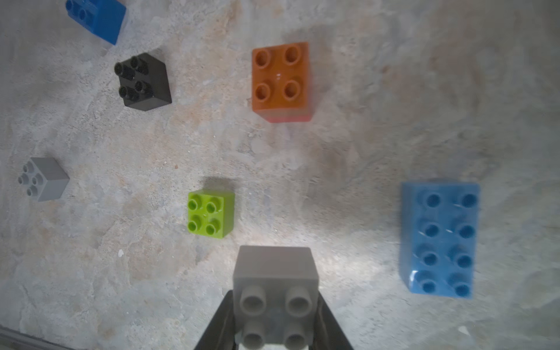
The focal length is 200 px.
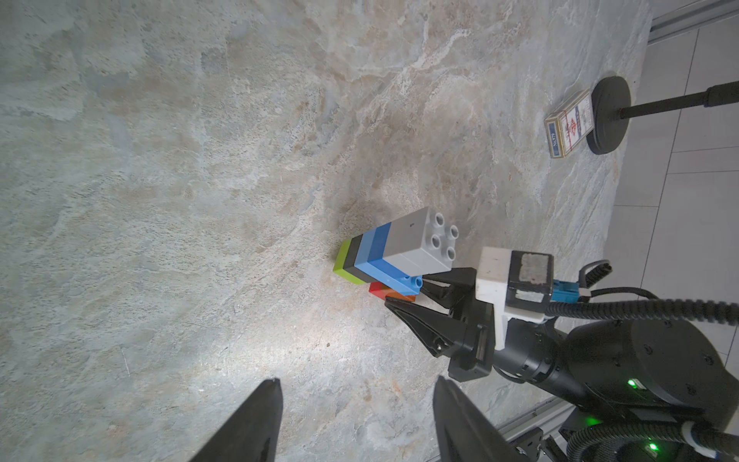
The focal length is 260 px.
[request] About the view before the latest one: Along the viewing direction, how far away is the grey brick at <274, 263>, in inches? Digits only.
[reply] 3
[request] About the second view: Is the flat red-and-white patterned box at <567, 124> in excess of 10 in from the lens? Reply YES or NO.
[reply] YES
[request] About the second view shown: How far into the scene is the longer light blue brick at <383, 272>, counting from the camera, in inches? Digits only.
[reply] 9
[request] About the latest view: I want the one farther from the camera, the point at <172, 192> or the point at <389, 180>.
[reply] point at <389, 180>
